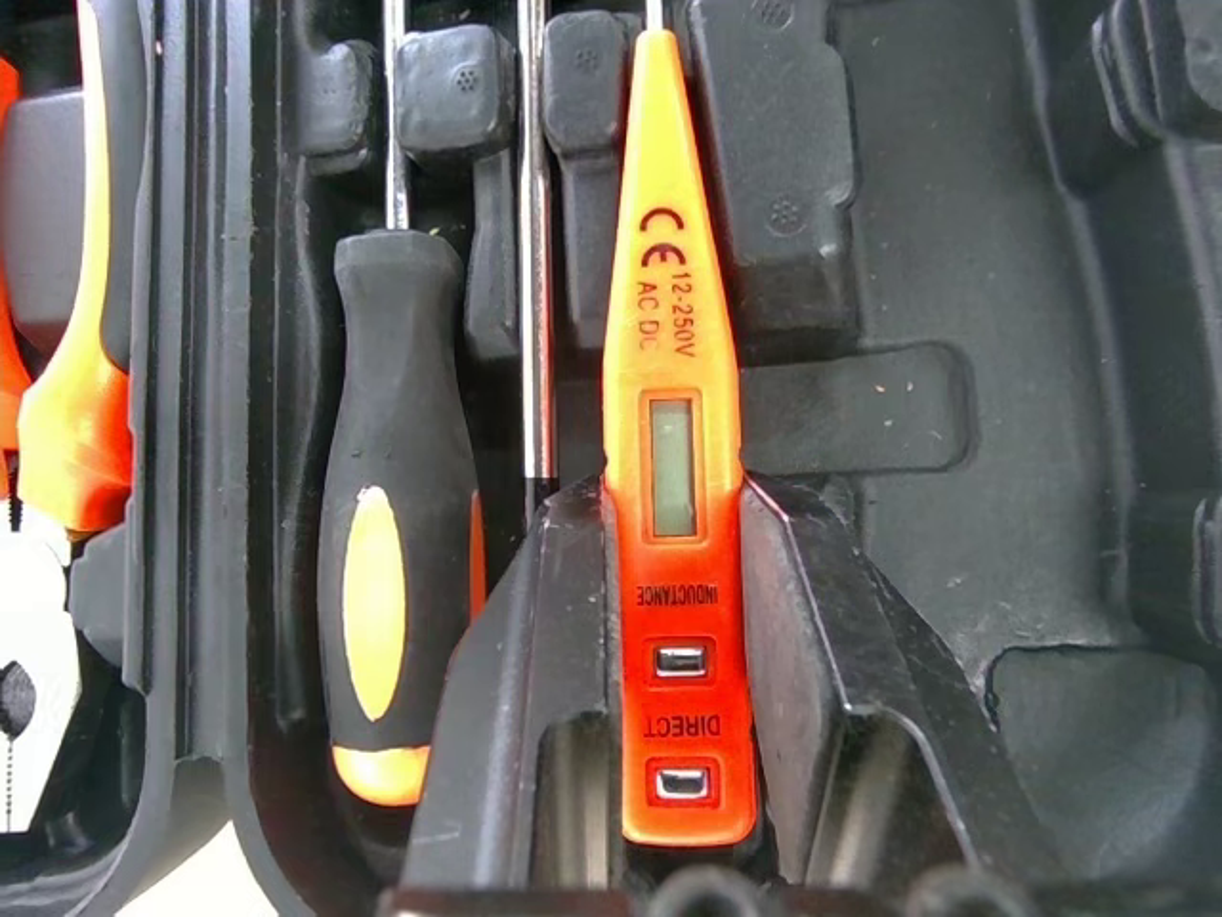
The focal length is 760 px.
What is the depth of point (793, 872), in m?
0.07
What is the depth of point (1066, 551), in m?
0.11
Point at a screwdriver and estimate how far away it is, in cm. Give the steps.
Pixel: (401, 549)
Opposite edges: (401, 155), (401, 805)
Size in pixels = 805 - 155 = 650 px
Actual size ≈ 10.0 cm
Distance from the camera = focal length · actual size / size in pixels = 760 · 10.0 / 650 = 11.7 cm
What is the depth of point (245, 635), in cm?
11.0
